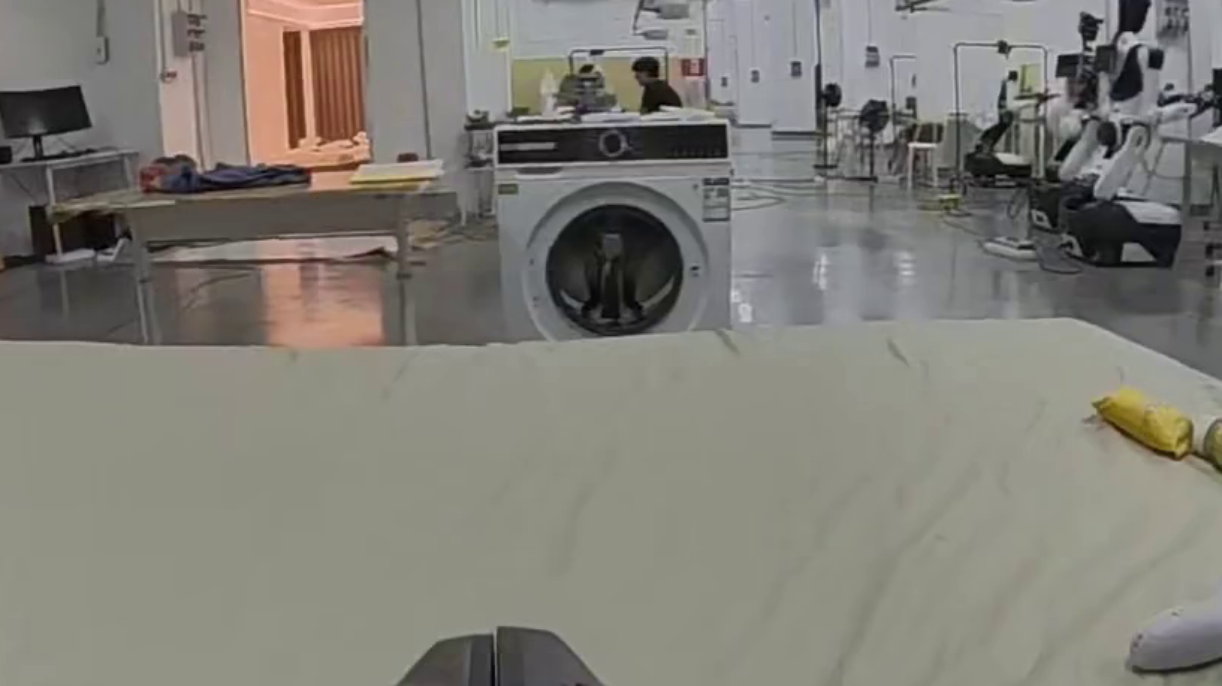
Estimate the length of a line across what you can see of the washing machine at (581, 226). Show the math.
Real size ≈ 58.2 cm
Endpoints: (498, 228), (730, 223)
Size in pixels = √((730 - 498)² + (228 - 223)²) = 232 px
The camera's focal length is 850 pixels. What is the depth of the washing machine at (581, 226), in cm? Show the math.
Distance from the camera = focal length · real size / size in pixels = 850 · 58.2 / 232 = 213.2 cm
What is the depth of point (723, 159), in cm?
205.3
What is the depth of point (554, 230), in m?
2.124
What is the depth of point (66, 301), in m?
4.548
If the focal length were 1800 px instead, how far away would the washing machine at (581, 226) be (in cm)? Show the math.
Distance from the camera = focal length · real size / size in pixels = 1800 · 58.2 / 232 = 451.6 cm
